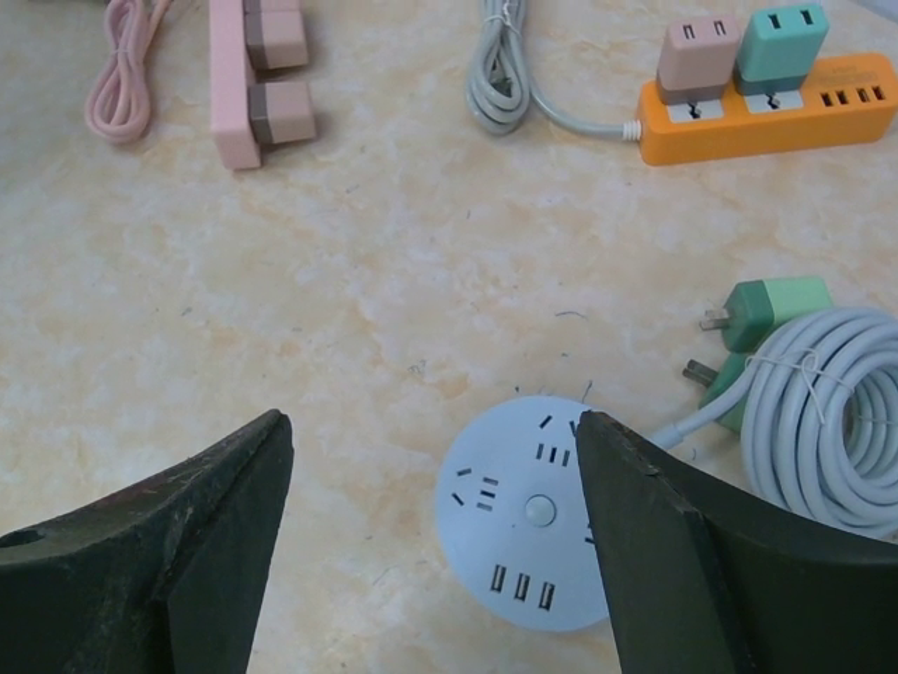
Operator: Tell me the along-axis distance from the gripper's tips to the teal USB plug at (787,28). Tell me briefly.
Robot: 11.2 inches forward.
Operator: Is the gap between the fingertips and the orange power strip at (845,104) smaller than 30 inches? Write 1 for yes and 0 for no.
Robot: 1
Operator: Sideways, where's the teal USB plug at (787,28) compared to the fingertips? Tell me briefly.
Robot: That's 7.9 inches to the right.
